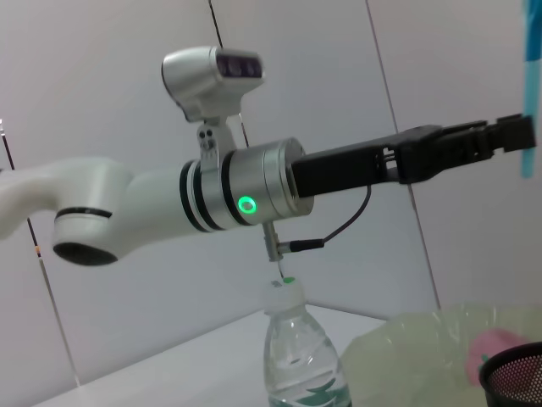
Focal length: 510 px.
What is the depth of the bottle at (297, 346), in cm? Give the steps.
Real size ≈ 5.0 cm
Endpoints: (263, 354), (329, 340)
Size in pixels = √((329 - 263)² + (354 - 340)²) = 67 px
Distance = focal length · real size / size in pixels = 510 · 5.0 / 67 = 38.1 cm
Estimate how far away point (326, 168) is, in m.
0.356
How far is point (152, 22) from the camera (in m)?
0.912
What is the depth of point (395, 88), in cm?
62.8
